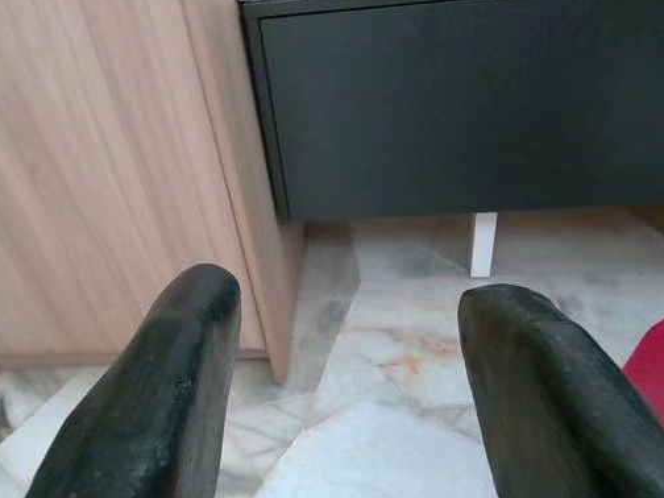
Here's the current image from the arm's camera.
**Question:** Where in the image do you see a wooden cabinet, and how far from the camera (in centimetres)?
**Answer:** (57, 137), 64.6 centimetres

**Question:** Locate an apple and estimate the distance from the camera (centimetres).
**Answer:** not found

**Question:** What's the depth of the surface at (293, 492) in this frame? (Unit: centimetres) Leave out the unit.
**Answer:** 74.6

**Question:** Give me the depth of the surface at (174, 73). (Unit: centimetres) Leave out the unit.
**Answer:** 59.2

